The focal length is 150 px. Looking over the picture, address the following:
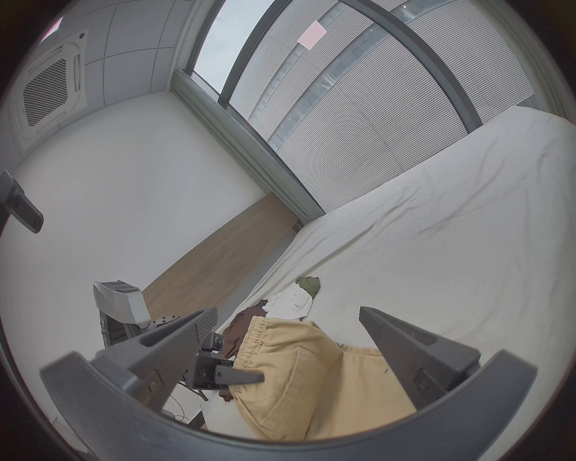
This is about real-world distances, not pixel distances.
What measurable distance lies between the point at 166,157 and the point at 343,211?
1.543 metres

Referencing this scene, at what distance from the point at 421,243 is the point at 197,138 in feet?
6.159

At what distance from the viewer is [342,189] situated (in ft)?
4.138

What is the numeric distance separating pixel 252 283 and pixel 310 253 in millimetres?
501

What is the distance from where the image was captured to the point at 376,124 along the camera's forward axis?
0.853 m

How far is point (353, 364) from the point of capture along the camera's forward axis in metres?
0.220

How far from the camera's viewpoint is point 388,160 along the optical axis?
0.935 metres

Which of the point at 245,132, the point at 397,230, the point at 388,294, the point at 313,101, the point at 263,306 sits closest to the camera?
the point at 388,294

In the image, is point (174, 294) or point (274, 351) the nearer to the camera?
point (274, 351)

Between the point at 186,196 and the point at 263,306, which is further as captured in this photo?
the point at 186,196

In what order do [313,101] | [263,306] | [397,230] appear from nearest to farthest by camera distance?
[397,230]
[263,306]
[313,101]

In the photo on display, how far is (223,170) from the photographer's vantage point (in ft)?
4.485

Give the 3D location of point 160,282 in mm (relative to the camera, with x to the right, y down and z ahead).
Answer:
(-773, 312, 763)

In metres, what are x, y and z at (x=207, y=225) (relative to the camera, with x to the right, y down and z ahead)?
(-0.609, -0.049, 1.112)

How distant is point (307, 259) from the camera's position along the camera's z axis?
0.825m

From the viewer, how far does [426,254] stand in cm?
30.1

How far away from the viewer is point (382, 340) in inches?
2.40

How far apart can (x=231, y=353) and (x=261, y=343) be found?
1.438ft

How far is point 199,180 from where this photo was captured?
46.89 inches

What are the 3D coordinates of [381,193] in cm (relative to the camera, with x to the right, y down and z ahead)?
(55.4, -22.7, 82.2)

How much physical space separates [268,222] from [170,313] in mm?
990

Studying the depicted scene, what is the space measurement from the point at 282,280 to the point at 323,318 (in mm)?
421

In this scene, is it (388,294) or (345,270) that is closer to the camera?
(388,294)
